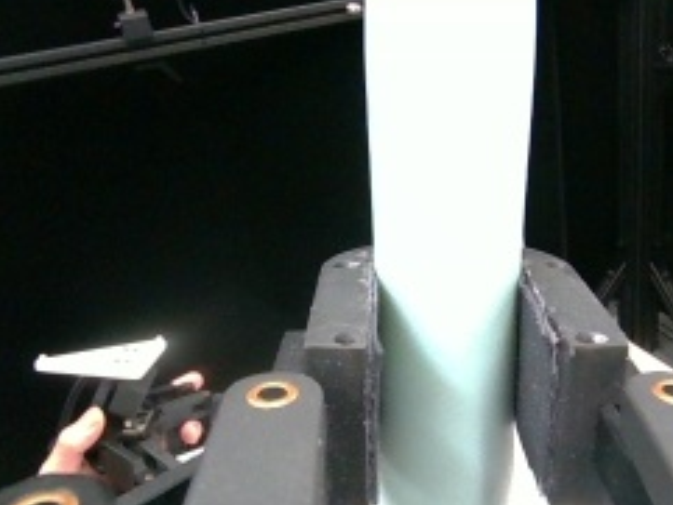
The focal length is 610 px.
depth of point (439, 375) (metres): 0.09
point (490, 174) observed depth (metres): 0.08
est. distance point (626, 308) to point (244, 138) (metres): 1.07
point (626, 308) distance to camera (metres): 1.54
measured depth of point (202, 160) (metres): 1.22
